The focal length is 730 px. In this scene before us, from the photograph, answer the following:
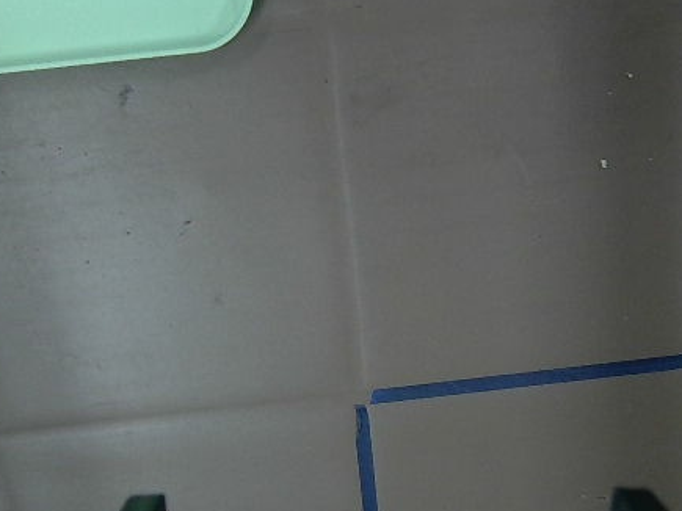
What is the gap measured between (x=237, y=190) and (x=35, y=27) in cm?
14.3

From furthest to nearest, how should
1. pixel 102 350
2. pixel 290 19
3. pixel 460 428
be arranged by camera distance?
pixel 460 428, pixel 102 350, pixel 290 19

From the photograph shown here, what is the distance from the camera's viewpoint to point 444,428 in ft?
1.582

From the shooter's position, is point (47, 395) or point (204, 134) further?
point (47, 395)

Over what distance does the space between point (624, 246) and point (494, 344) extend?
10.0cm

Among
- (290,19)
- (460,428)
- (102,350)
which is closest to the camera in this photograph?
(290,19)

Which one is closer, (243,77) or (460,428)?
(243,77)

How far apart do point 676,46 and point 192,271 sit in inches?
12.36

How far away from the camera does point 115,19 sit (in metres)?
0.400

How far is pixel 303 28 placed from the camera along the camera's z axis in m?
0.408

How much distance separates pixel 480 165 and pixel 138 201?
0.204 meters

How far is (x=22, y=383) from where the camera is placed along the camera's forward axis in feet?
1.497

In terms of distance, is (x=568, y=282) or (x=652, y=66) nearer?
(x=652, y=66)

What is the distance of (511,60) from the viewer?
0.419 metres

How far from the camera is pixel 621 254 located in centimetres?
45.5

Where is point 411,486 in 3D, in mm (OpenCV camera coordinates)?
(47, 156, 493)

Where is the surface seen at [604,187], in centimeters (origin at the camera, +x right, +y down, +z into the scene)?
(15.9, -4.1, 44.3)

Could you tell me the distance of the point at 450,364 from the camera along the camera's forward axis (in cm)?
47.0

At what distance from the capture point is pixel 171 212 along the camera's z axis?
432mm

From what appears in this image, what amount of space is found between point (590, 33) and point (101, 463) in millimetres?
403

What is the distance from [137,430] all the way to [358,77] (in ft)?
0.863

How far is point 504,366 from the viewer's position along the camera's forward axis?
0.472 metres

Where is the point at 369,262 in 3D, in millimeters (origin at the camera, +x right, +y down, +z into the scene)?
(17, 4, 448)
